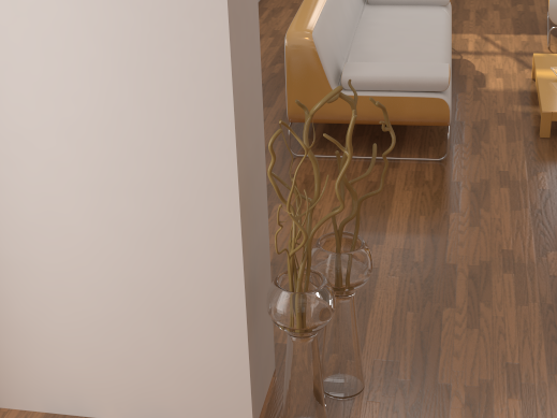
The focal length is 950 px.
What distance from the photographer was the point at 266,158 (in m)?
4.93

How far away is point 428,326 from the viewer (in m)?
3.49

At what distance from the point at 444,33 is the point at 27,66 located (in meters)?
3.51

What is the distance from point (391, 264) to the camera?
3.90 meters

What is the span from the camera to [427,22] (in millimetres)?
5793

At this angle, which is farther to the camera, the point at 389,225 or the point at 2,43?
the point at 389,225

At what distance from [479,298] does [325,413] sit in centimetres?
98

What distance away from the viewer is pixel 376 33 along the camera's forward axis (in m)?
5.60

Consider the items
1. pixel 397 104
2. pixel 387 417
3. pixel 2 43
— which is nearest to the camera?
pixel 2 43

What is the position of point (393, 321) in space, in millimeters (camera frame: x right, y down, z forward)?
(422, 414, 3527)

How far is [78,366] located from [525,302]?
1.68 metres

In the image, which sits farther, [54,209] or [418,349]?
[418,349]

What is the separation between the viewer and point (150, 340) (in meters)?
2.90

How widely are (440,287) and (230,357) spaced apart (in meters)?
1.17

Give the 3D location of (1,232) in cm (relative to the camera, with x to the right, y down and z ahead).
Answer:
(-83, 7, 283)

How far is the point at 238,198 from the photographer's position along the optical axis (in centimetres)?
262

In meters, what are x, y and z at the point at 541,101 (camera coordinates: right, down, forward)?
(1.40, -0.57, 5.09)

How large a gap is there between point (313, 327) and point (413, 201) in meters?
1.81

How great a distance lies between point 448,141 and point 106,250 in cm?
243

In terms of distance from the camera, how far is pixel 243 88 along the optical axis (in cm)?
260

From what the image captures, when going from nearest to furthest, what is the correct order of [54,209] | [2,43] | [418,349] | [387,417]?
1. [2,43]
2. [54,209]
3. [387,417]
4. [418,349]

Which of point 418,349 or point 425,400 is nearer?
point 425,400

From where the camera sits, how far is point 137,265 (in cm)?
279
